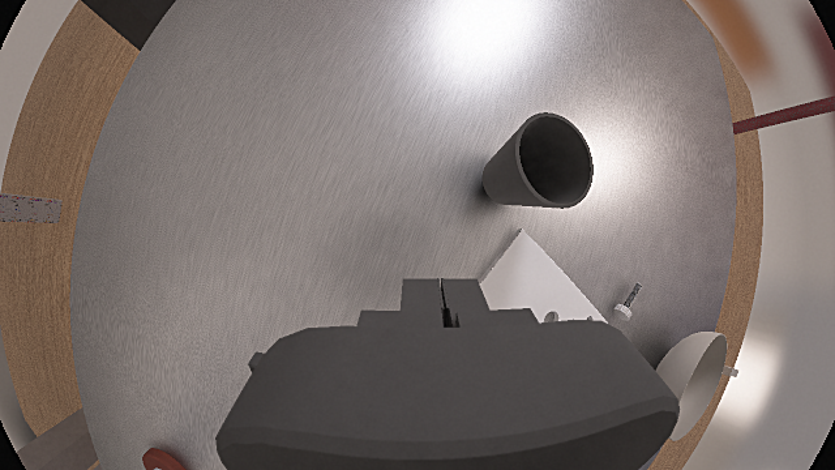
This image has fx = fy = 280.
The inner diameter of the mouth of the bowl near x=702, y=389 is 17.2cm.
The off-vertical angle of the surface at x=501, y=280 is 90°.
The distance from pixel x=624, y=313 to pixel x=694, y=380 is 29.3cm.
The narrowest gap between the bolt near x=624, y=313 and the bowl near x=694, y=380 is 12.4cm.
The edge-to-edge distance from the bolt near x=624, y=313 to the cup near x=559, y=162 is 17.9cm.
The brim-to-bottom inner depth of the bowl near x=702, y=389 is 8.4cm.
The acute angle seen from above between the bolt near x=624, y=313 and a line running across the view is 45°.
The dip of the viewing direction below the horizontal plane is 82°.
